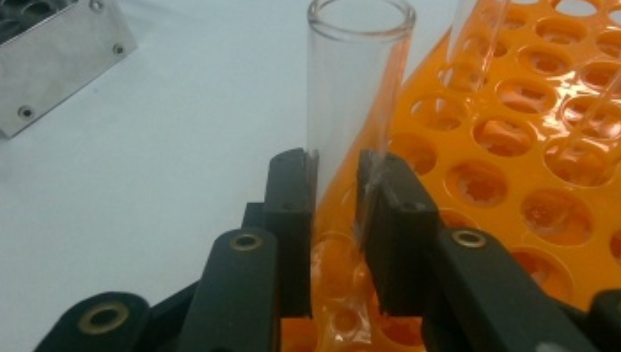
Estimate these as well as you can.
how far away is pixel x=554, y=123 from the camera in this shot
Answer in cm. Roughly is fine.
Estimated at 13 cm.

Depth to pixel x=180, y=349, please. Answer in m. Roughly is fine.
That's 0.05 m.

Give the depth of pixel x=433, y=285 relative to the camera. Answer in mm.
Roughly 74 mm.

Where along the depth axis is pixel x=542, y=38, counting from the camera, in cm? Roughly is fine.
The camera is 16 cm from pixel x=542, y=38.

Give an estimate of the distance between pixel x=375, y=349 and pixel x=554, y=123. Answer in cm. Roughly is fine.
Estimated: 10 cm.

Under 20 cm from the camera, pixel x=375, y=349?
yes

